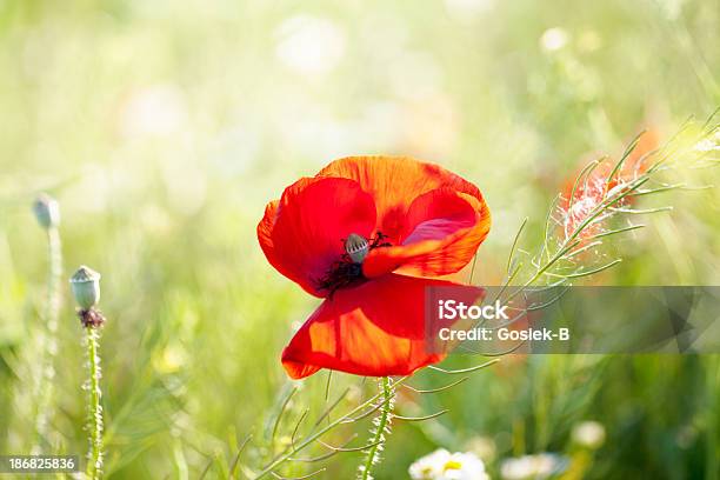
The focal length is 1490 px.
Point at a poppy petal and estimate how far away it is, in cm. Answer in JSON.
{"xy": [367, 331], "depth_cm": 44.9}
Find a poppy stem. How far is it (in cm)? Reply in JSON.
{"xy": [48, 340], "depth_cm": 52.1}
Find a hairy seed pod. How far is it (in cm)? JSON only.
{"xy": [86, 287], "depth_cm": 46.8}
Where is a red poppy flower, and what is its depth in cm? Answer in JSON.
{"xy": [371, 258], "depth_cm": 44.0}
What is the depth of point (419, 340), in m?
0.45
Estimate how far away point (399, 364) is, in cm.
43.5
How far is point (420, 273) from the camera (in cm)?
47.0
